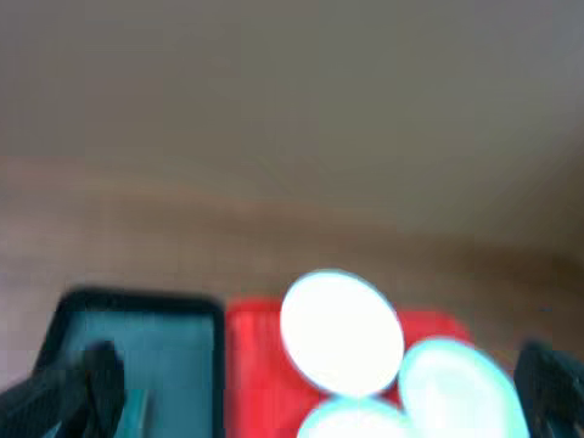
<question>how about the white plate near x=341, y=331, is it farther than 130 centimetres from the camera</question>
<answer>No.</answer>
<question>Can the camera see the tray right now?</question>
<answer>Yes.</answer>
<question>what is distance between the spot at pixel x=112, y=63 and the spot at pixel x=190, y=38
Report lengths in centimeters. A rough figure will do. Number only.</question>
<answer>12</answer>
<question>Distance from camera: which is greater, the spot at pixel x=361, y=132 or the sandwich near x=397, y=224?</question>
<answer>No sandwich in view.</answer>
